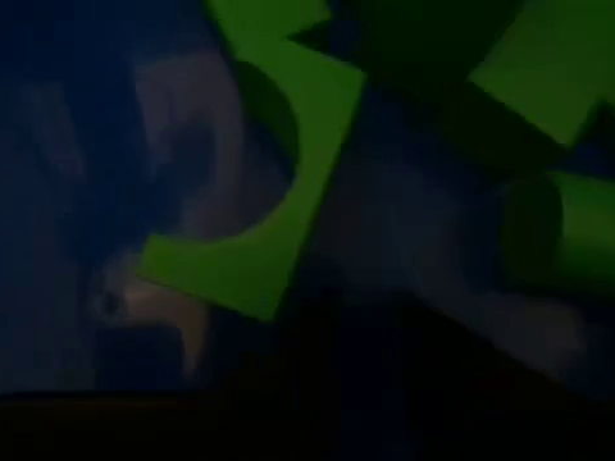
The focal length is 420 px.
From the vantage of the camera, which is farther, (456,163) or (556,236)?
(456,163)

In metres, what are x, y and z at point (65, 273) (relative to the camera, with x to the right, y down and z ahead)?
(-0.060, 0.011, 0.105)

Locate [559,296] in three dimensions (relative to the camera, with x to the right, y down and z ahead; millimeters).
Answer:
(68, 18, 109)

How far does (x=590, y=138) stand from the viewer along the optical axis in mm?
111

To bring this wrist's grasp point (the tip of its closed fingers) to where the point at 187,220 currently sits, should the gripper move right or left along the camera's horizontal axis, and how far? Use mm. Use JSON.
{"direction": "left", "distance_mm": 46}

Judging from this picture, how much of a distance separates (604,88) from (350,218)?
68 mm

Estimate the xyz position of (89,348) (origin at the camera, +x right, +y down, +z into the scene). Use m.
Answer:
(-0.053, 0.029, 0.102)

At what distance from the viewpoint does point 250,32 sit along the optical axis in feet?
0.293

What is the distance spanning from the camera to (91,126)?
111mm

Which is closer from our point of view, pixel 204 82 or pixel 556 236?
pixel 556 236

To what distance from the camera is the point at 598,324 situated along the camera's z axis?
0.108 metres

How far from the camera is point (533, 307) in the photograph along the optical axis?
0.355 feet

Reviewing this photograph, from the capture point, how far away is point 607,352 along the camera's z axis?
107 mm

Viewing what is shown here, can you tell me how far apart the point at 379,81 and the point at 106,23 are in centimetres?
7.7

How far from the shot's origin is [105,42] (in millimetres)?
115

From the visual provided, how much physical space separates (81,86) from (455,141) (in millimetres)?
102

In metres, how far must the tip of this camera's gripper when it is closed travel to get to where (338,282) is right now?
0.009

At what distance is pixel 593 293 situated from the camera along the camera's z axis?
92mm

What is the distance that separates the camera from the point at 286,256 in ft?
0.262

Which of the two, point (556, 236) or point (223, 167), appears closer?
point (556, 236)

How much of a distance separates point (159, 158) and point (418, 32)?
0.071 meters

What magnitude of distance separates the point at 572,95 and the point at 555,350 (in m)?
0.065

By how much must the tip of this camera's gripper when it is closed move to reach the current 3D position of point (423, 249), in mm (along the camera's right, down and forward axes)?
(16, -14, 2)
